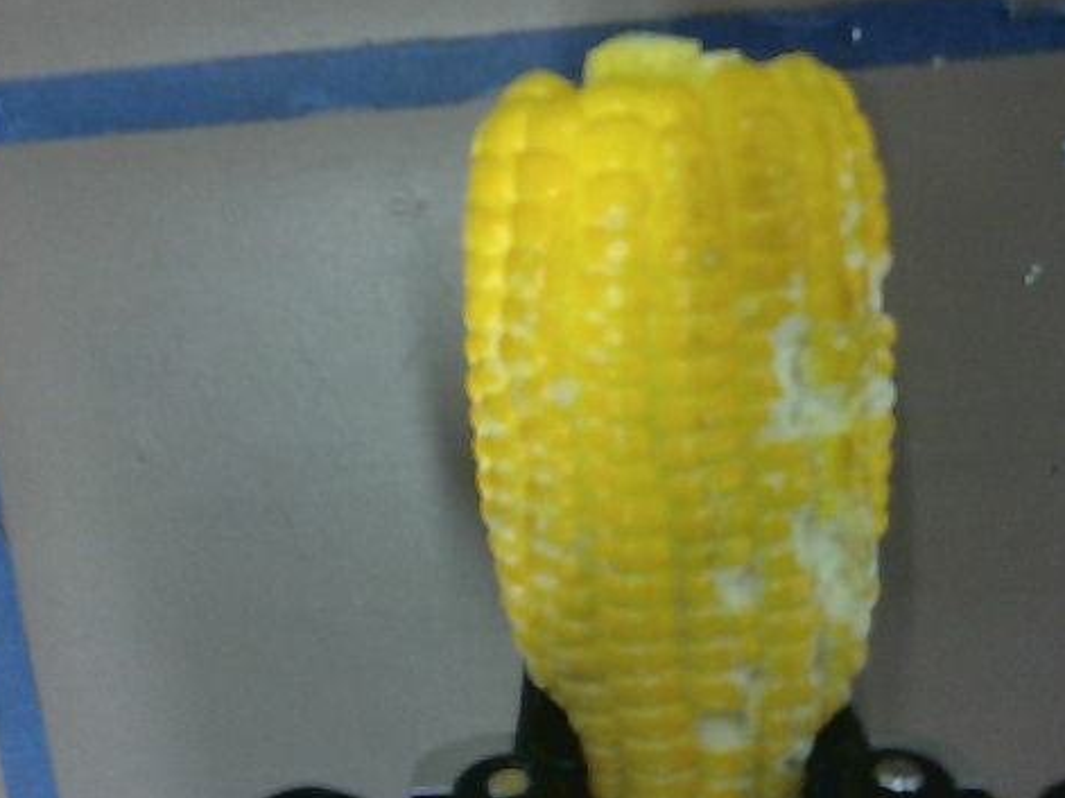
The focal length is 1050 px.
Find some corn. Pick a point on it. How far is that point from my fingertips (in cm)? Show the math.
Where the fingertips would meet: pixel (670, 692), depth ≈ 16.0 cm
Corn: pixel (681, 335), depth ≈ 10.8 cm
Ahead = object depth − fingertip depth = 10.8 − 16.0 = -5.2 cm
Right of the fingertips ≈ -0.3 cm
Down from the fingertips ≈ -5.5 cm
Distance = √(ahead² + right² + down²) = √((-5.2)² + (-0.3)² + (-5.5)²) = 7.6 cm
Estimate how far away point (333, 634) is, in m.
0.183
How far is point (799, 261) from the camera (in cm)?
11.0
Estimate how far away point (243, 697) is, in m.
0.187
